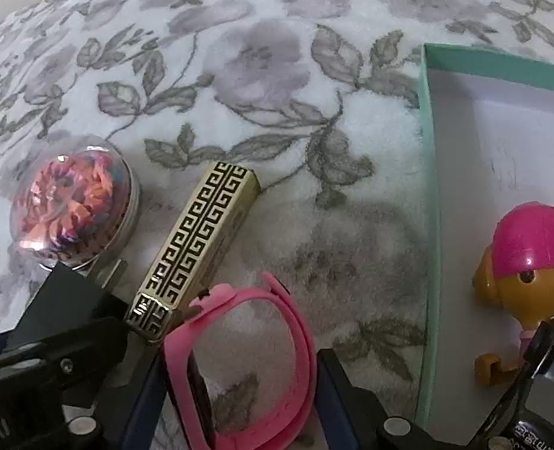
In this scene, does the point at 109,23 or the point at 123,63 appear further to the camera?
the point at 109,23

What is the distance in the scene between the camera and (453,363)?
111 millimetres

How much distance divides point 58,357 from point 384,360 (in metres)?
0.109

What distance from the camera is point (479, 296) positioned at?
0.115m

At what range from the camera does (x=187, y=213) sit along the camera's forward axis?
0.145m

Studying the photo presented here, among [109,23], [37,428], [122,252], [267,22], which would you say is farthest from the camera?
[109,23]

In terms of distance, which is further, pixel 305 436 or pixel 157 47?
pixel 157 47

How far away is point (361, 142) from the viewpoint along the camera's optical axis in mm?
160

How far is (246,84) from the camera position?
191 millimetres

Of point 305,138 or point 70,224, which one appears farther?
point 305,138

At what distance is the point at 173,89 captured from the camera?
0.203 meters

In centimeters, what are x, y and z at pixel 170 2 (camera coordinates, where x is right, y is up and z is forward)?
(-8.4, 19.4, 26.0)

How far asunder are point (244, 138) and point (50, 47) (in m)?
0.280

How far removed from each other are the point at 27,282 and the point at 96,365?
0.325 ft

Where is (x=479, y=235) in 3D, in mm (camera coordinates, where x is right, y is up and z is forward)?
(81, -2, 129)

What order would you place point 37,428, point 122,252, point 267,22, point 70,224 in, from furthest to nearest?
1. point 267,22
2. point 122,252
3. point 70,224
4. point 37,428

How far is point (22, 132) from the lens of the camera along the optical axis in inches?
9.03

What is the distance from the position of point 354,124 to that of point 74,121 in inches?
7.18

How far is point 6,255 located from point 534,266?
259mm

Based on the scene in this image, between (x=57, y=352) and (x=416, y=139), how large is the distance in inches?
6.48

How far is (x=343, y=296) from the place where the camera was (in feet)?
0.437

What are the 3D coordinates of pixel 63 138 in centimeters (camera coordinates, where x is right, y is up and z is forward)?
(-14.2, 6.2, 21.1)

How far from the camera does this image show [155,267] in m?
0.137
